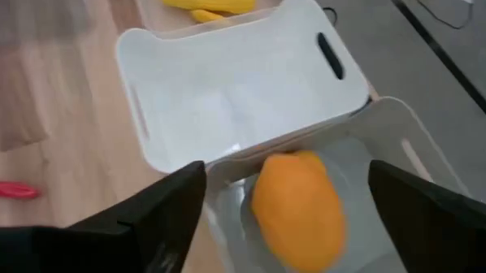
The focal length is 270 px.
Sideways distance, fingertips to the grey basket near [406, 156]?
Right 0.129m

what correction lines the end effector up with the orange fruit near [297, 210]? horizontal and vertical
Right 0.017m and down 0.082m

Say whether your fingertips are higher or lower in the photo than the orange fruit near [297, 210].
Higher

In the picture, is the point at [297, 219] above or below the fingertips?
Below

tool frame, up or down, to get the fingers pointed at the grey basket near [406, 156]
Down

